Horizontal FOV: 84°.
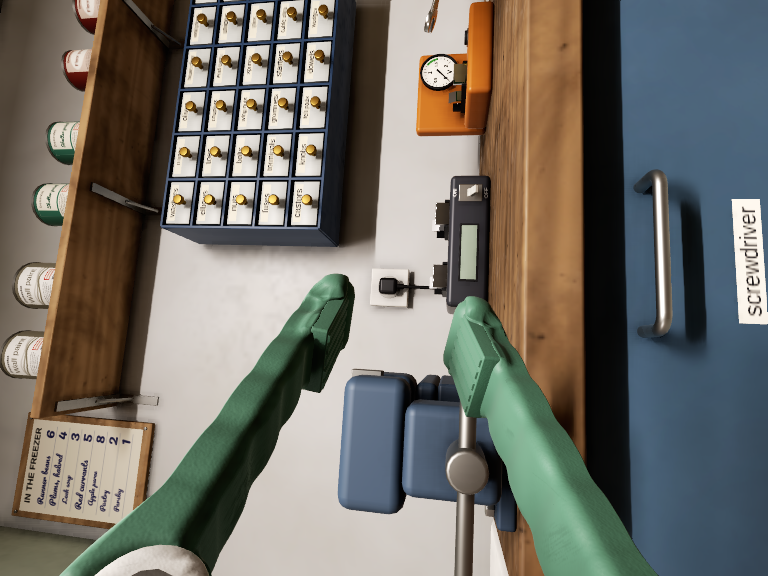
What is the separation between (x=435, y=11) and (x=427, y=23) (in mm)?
18

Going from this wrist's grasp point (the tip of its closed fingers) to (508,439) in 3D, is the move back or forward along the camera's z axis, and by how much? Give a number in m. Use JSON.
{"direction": "back", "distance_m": 0.053}

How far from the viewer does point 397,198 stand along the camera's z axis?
3.260 feet

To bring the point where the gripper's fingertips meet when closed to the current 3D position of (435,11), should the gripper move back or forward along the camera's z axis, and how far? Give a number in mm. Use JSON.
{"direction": "forward", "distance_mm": 336}

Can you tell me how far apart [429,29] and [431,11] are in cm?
2.6

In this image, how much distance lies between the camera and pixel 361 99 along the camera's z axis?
104.6cm

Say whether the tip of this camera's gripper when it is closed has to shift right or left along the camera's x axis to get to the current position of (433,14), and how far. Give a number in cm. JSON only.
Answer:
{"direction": "right", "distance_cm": 5.2}

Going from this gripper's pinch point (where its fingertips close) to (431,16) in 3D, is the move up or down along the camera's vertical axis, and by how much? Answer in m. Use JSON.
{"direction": "up", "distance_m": 0.338}

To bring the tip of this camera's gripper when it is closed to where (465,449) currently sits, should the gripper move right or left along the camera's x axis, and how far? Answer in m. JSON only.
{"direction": "right", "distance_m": 0.039}

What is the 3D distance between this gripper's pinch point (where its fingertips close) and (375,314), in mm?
787

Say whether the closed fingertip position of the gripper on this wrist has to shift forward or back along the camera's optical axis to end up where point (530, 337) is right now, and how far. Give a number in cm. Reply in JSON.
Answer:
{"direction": "forward", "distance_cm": 13.5}

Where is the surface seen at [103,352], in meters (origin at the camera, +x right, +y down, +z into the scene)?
(-0.645, 0.148, 0.978)

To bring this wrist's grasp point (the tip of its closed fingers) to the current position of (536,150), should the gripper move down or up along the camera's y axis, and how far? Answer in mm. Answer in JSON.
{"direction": "up", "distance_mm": 121}

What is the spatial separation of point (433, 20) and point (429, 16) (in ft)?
0.069

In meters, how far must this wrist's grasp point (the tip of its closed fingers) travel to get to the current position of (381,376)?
0.138

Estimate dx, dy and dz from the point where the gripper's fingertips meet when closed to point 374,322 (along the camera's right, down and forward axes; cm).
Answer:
(-2.8, 6.3, 78.3)

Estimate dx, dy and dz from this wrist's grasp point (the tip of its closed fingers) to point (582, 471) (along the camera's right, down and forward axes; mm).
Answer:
(40, 29, -75)

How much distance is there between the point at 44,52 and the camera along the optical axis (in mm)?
1220

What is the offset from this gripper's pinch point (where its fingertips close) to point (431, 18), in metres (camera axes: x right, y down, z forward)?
(0.050, -0.336, 0.332)

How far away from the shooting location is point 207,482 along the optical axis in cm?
8.1
